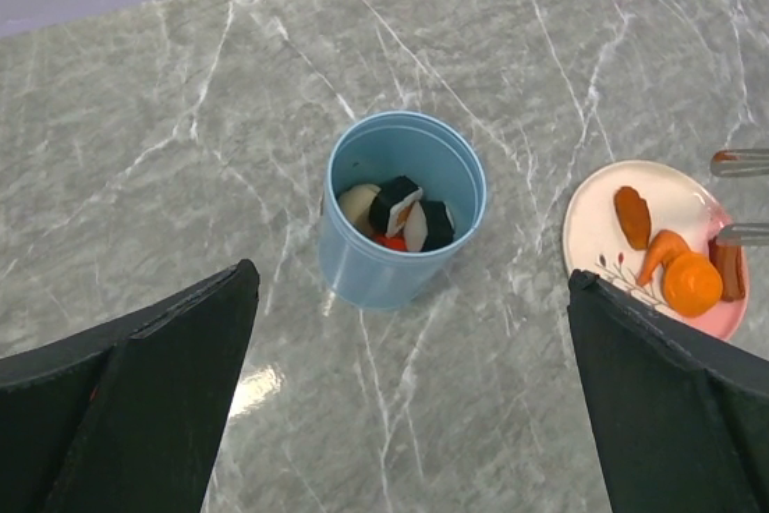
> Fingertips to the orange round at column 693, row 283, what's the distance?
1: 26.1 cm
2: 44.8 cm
2
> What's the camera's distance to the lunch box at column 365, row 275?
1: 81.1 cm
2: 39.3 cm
2
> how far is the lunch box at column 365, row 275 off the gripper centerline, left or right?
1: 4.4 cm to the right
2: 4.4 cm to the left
2
